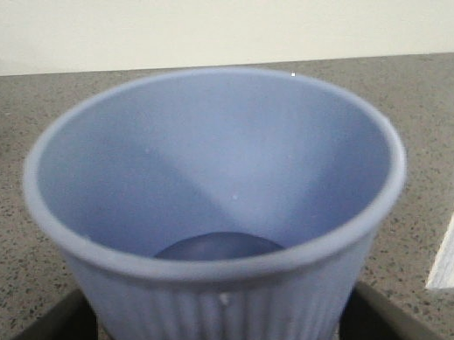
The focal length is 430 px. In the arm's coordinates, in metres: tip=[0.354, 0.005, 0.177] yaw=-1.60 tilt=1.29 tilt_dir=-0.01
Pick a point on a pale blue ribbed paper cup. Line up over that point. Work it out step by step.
Pale blue ribbed paper cup: at (276, 156)
Going straight down, the gripper lands: below the image
Gap right in the image ~ 0.017 m
Gap up in the image ~ 0.026 m
Image right, in the arm's axes = (cos(yaw), sin(yaw)) = (cos(-1.60), sin(-1.60)) = (-0.029, -1.000)
Image up, in the arm's axes = (-sin(yaw), cos(yaw)) = (1.000, -0.029)
Move = gap right * image right + gap up * image up = 0.017 * (-0.029, -1.000) + 0.026 * (1.000, -0.029) = (0.026, -0.018) m
Goal = tip + move = (0.354, 0.005) + (0.026, -0.018) = (0.380, -0.013) m
Distance to move = sqrt(0.026**2 + (-0.018)**2) = 0.032 m
Already lined up (within 0.02 m)? 0.032 >= 0.02, so no
